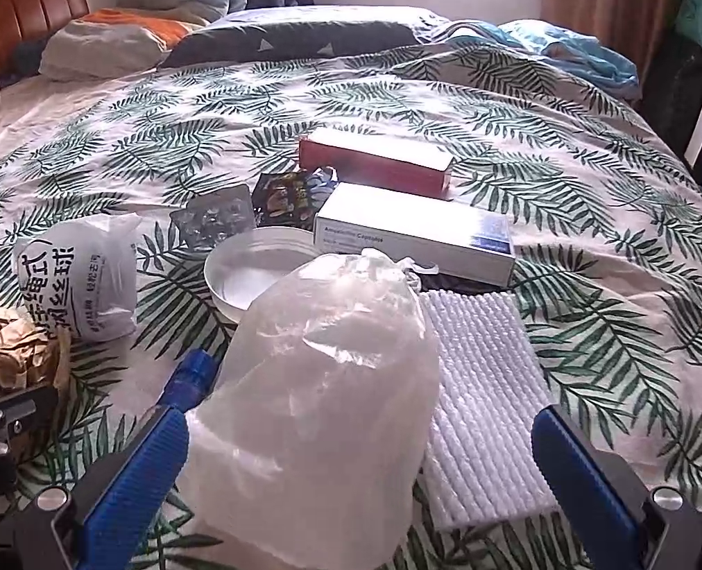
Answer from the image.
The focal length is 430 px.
At what distance from the camera does the red box at pixel x=376, y=161 appear, in centimeters? Format: JSON Answer: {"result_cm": 37}
Give the depth of the white foam sheet at pixel x=483, y=400 relative to the camera. Use centimeters. Format: JSON Answer: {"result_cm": 19}
State how much farther from the camera the surface at x=121, y=56 is than the paper ball at pixel x=12, y=358. Use centimeters. Format: JSON Answer: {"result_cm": 75}
Which is further off, the surface at x=125, y=191 or the surface at x=527, y=469? Format: JSON Answer: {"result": "surface at x=125, y=191"}
Kindly provide the distance between the white foam sheet at pixel x=483, y=400 and the surface at x=125, y=191. Use centimeters. Format: JSON Answer: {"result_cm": 39}
The surface at x=547, y=214: more than 20 cm from the lens or not? Format: JSON Answer: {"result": true}
The surface at x=413, y=304 is further than the surface at x=240, y=392 by how much, in centimeters? Format: JSON Answer: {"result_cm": 3}
Say the depth of the surface at x=189, y=315. Use centimeters. Format: JSON Answer: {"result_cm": 26}
